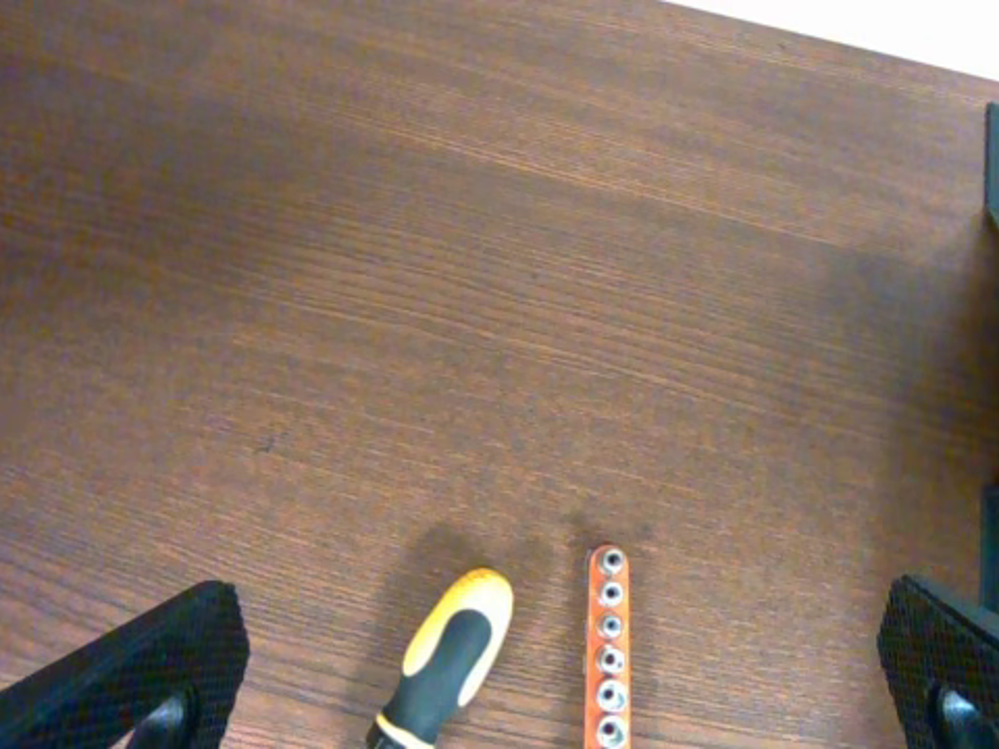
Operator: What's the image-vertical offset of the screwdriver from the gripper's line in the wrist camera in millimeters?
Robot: 128 mm down
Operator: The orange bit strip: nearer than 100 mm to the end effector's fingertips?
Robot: nope
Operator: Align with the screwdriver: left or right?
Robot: left
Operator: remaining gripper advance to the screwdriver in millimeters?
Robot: 105 mm
